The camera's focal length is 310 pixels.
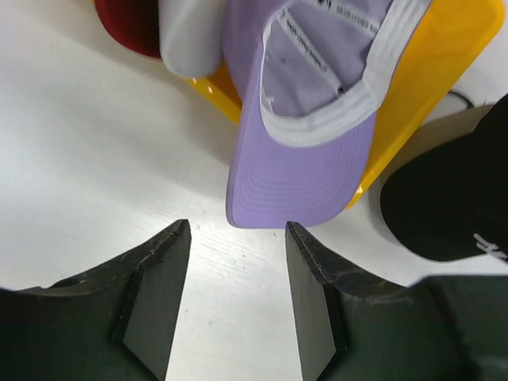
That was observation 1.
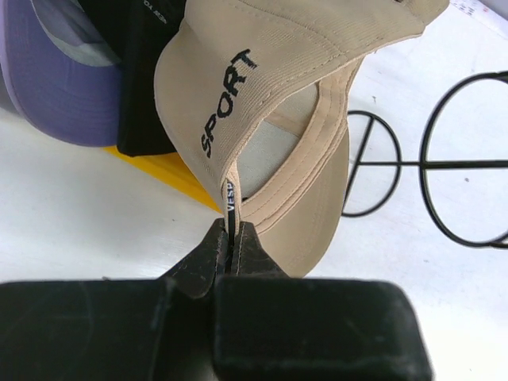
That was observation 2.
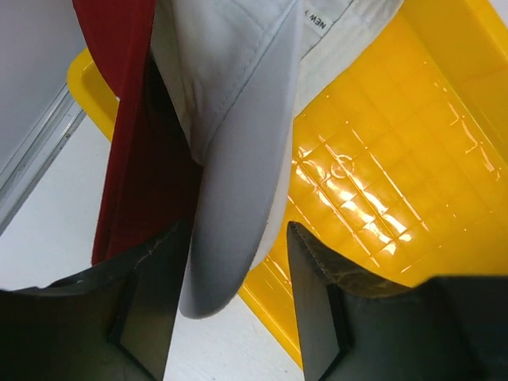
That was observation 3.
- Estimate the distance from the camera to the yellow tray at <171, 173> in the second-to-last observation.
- That's 11.9 in.
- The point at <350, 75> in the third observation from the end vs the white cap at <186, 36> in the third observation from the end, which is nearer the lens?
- The closer one is the white cap at <186, 36> in the third observation from the end.
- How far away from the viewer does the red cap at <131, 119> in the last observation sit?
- Depth: 4.2 in.
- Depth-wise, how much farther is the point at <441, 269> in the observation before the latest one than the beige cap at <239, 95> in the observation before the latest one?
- Looks like 14.5 in.
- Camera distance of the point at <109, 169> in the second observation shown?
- Maybe 13.6 in.
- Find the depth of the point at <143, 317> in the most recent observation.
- About 3.2 in.
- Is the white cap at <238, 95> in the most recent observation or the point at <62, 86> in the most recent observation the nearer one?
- The white cap at <238, 95> in the most recent observation is closer to the camera.
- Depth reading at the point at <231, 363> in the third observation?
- Somewhere near 12.4 in.
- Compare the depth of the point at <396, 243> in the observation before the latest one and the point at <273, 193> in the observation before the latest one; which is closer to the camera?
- The point at <273, 193> in the observation before the latest one sits closer.
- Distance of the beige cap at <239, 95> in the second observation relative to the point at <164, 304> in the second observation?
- Somewhere around 3.6 in.
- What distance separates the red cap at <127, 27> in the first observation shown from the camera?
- Somewhere near 6.9 in.
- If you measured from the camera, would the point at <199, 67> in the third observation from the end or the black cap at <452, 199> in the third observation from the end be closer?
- the point at <199, 67> in the third observation from the end
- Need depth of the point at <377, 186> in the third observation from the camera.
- The point at <377, 186> in the third observation sits about 10.7 in away.
